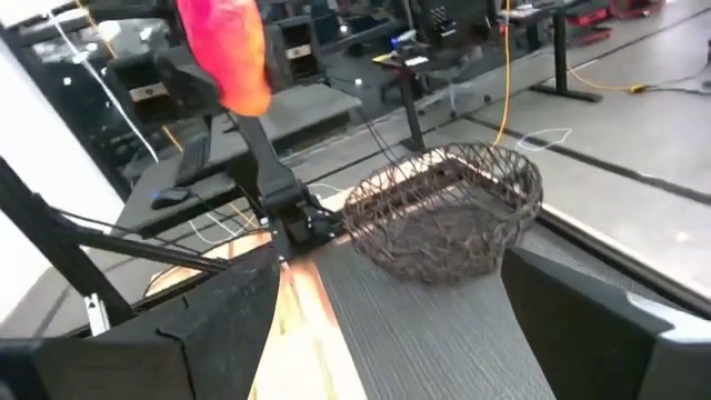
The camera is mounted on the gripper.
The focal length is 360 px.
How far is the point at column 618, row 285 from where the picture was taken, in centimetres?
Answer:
44.9 centimeters
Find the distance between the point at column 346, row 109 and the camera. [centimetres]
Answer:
105.3 centimeters
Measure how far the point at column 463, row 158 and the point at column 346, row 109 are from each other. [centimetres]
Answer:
45.0 centimeters
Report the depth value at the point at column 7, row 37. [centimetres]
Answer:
276.8 centimeters
